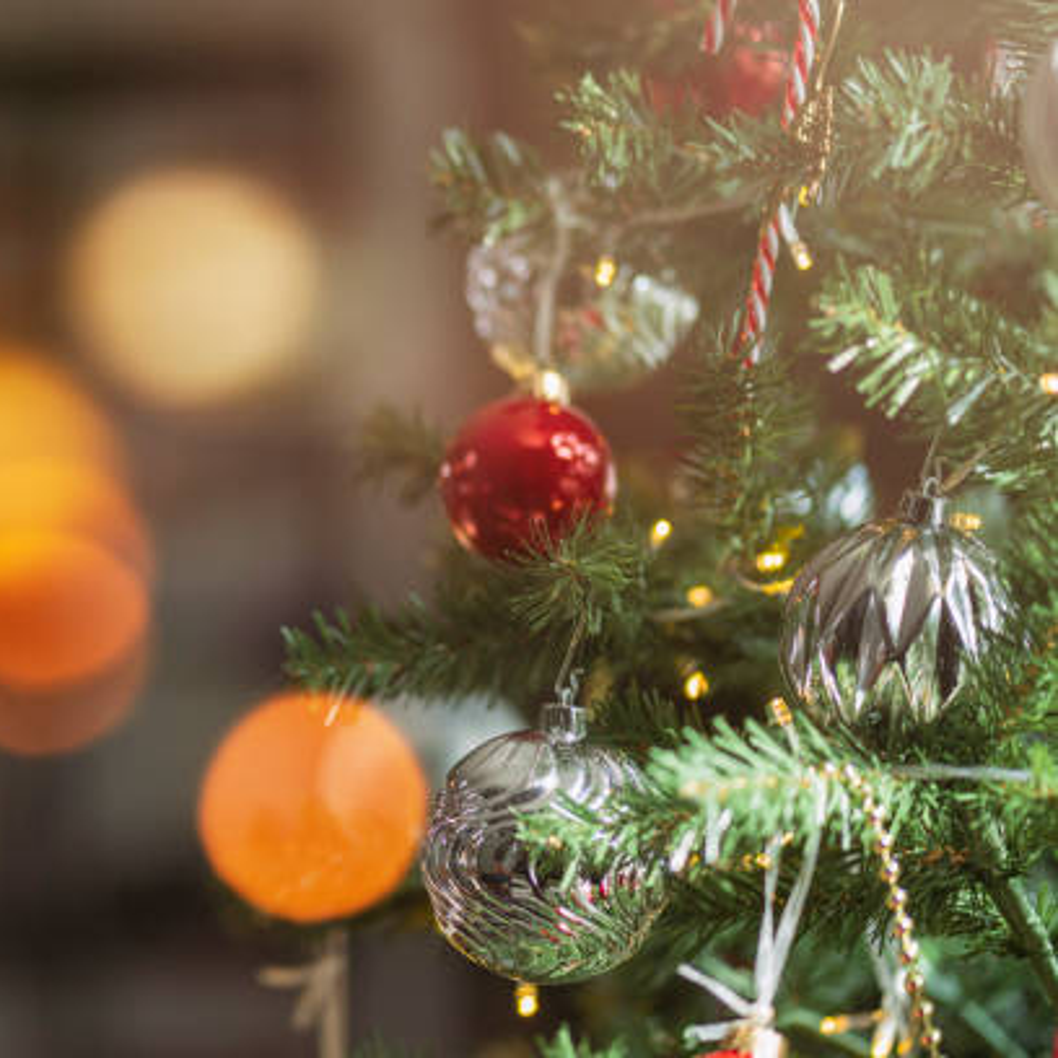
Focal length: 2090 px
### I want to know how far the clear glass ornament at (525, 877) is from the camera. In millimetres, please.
549mm

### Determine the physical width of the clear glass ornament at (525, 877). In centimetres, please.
6.7cm

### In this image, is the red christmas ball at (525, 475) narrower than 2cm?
nope

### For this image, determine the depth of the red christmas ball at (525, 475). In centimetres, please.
61.9cm

